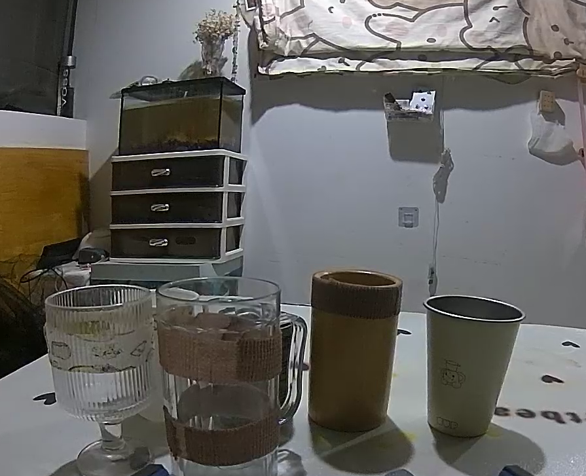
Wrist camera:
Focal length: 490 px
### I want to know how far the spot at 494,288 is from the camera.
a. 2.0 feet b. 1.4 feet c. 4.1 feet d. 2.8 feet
c. 4.1 feet

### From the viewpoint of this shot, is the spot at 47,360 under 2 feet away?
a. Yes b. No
a. Yes

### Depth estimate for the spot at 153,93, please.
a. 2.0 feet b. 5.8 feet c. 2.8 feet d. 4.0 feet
d. 4.0 feet

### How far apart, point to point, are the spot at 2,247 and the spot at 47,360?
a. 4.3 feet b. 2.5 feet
b. 2.5 feet

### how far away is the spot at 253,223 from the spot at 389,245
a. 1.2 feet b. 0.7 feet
a. 1.2 feet

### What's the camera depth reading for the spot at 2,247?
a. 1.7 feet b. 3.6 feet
b. 3.6 feet

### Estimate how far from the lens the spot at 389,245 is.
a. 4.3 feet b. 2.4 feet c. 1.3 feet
a. 4.3 feet

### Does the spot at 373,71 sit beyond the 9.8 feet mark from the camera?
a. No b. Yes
a. No

